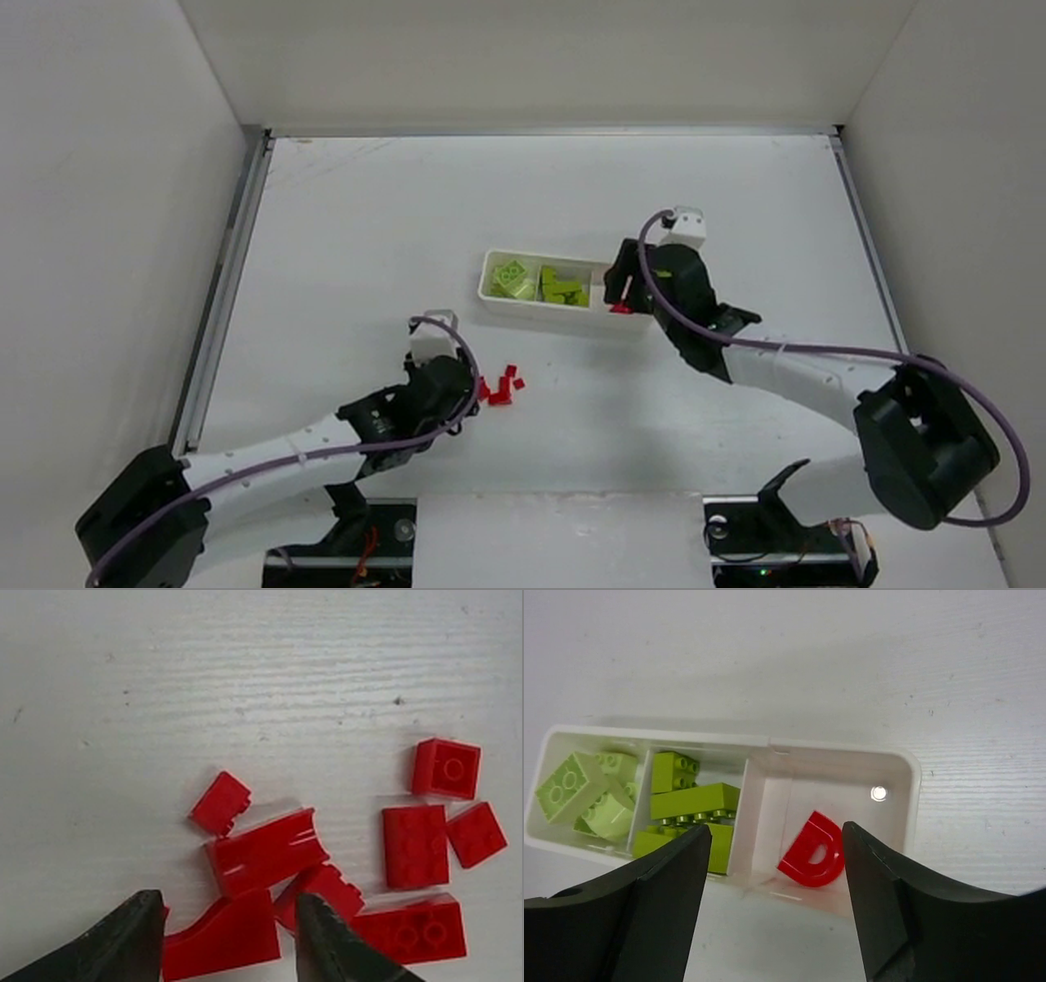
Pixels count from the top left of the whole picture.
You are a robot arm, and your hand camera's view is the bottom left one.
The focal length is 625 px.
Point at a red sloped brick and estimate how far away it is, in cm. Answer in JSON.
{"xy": [220, 936], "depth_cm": 16.5}
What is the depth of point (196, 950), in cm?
16.4
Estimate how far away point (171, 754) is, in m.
0.175
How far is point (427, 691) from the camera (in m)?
0.191
